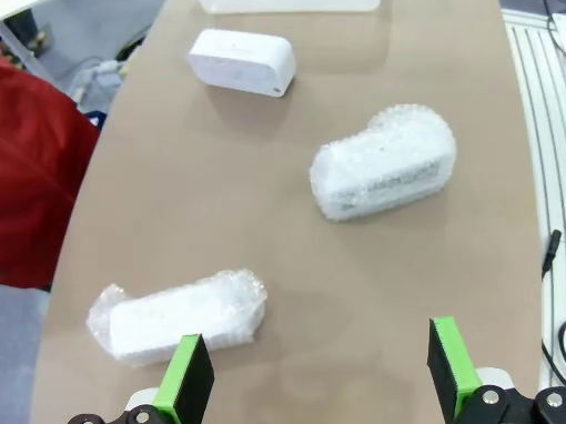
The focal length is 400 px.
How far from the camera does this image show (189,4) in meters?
0.656

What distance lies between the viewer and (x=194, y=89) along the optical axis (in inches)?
22.16

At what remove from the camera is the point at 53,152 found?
58.4 centimetres

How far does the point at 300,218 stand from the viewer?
453mm

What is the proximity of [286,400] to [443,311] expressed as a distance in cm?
18.5

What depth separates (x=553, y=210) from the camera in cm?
52.8

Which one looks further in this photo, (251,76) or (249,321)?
(251,76)

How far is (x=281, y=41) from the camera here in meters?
0.476

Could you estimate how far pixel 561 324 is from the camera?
0.463 m

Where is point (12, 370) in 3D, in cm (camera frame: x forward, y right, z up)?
(143.2, -123.6, -69.2)

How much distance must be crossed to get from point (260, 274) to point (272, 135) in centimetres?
17.8

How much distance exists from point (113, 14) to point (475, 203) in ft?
8.308

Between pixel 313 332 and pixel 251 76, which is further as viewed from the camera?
pixel 251 76

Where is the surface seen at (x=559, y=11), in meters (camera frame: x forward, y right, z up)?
(1.743, 1.580, 1.196)

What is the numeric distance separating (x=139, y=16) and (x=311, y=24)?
200.5 cm

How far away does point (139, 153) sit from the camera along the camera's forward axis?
0.535 meters

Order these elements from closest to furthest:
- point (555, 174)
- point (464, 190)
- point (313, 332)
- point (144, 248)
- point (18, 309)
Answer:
point (313, 332)
point (464, 190)
point (144, 248)
point (555, 174)
point (18, 309)

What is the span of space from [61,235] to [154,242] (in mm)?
298

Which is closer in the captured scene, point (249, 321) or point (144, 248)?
point (249, 321)

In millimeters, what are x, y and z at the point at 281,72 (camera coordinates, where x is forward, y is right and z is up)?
(483, -4, 173)

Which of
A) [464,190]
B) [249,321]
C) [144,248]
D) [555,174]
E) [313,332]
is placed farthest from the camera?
[555,174]

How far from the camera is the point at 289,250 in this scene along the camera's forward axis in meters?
0.441

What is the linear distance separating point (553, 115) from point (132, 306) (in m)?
0.715
